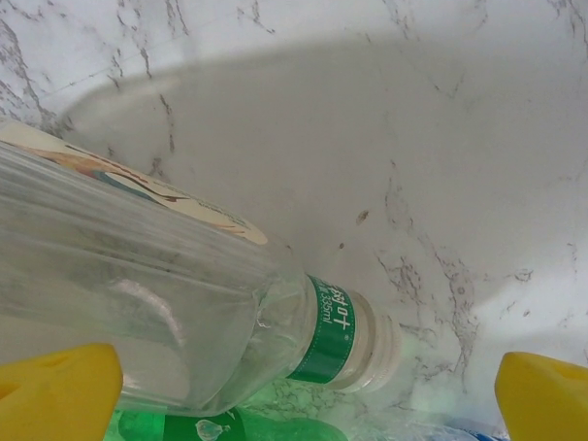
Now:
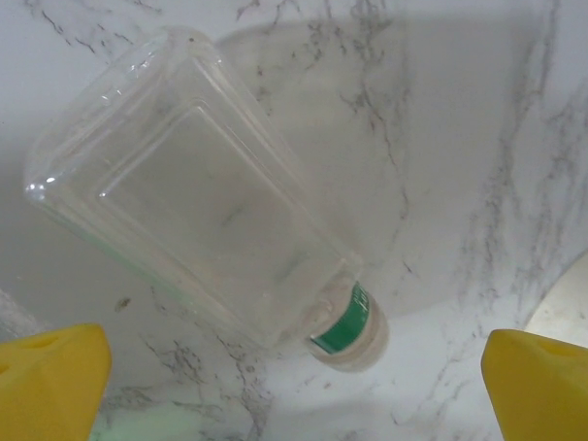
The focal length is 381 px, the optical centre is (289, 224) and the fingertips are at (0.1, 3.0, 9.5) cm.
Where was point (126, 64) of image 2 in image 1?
out of view
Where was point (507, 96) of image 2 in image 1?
out of view
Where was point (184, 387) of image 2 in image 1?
[406, 307]
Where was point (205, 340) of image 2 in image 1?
[425, 257]
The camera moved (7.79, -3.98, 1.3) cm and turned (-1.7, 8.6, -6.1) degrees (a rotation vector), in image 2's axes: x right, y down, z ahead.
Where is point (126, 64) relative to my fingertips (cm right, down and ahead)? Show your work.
Same point in image 1: out of view, so can't triangulate
Depth by eye ≈ 13.0 cm
Right of the camera = (x − centre x) × depth / focal length = (126 − 289) × 13.0 / 381 = -5.6 cm
Down from the camera = (y − centre y) × depth / focal length = (64 − 224) × 13.0 / 381 = -5.5 cm
Offset = (right, down, depth) − fingertips = (-5.6, -5.5, 13.0) − (0.1, 3.0, 9.5) = (-5.7, -8.5, 3.5) cm
Between the fingers? no
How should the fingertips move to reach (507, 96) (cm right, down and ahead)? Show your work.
Same point in image 1: out of view, so can't triangulate
Depth by eye ≈ 21.2 cm
Right of the camera ≈ 12.3 cm
Down from the camera ≈ -7.2 cm
Offset = (right, down, depth) − fingertips = (12.3, -7.2, 21.2) − (0.1, 3.0, 9.5) = (12.2, -10.2, 11.7) cm
Between the fingers? no
